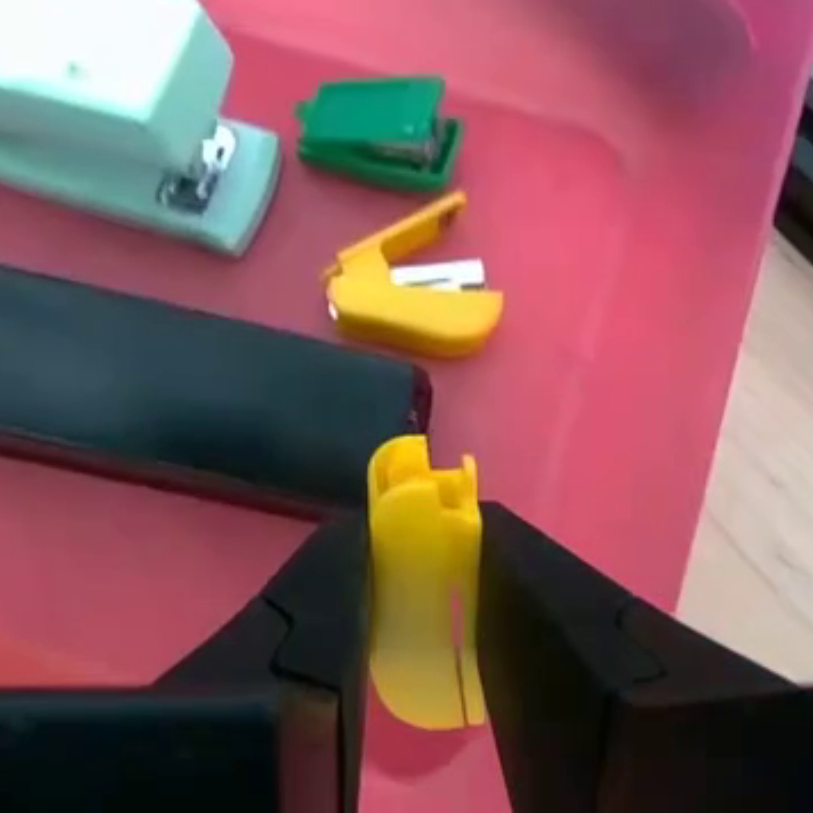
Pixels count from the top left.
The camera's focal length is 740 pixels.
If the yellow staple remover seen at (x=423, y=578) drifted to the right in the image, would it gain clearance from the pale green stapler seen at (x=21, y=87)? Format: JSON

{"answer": "yes"}

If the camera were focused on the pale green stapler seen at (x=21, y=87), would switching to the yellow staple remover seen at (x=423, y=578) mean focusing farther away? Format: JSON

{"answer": "no"}

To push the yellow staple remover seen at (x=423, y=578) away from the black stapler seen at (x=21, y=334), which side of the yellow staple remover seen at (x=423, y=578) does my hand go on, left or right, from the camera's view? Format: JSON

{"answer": "left"}

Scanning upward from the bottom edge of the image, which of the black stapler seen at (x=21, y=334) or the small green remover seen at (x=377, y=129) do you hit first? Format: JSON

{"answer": "the black stapler"}

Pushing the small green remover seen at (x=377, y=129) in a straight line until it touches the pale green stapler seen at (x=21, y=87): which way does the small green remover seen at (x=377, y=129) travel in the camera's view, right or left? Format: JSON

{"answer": "left"}

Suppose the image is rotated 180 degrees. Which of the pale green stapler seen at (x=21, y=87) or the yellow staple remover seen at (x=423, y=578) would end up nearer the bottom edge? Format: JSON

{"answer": "the pale green stapler"}

